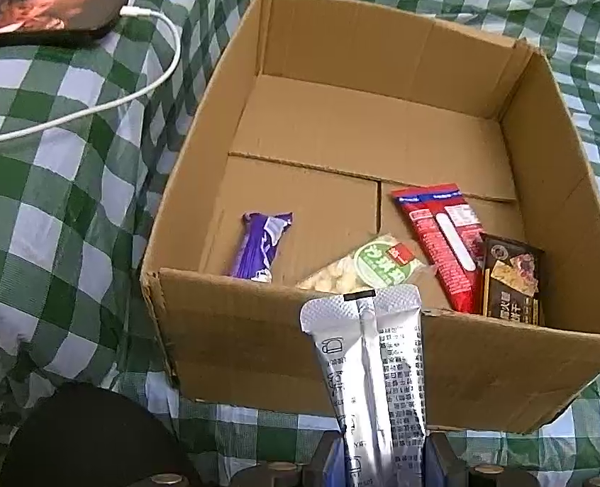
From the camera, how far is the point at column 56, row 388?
31.6 cm
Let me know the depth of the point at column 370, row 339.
15.6 cm
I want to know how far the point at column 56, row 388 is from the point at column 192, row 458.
10.9 cm
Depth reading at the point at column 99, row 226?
32.7 cm
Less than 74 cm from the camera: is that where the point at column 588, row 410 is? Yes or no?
yes
